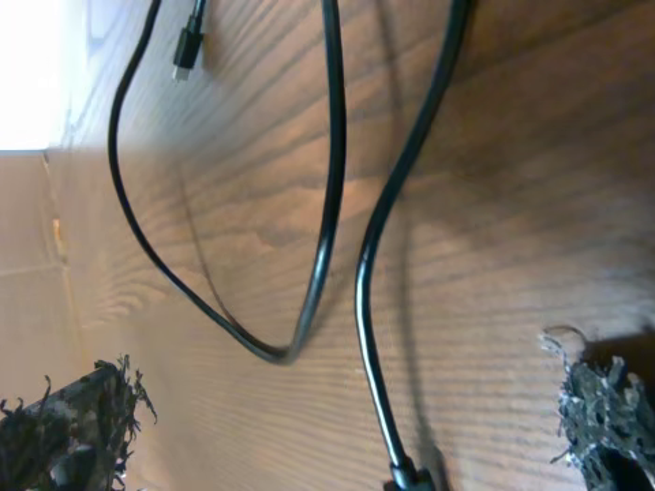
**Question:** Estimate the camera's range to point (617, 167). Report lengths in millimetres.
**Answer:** 83mm

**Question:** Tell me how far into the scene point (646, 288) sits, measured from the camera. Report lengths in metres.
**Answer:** 0.082m

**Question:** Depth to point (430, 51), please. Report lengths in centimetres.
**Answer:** 11.3cm

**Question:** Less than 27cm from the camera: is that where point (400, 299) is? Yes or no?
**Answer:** yes

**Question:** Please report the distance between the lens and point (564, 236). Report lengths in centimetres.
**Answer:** 9.3cm

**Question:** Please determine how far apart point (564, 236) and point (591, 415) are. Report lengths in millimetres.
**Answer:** 36mm

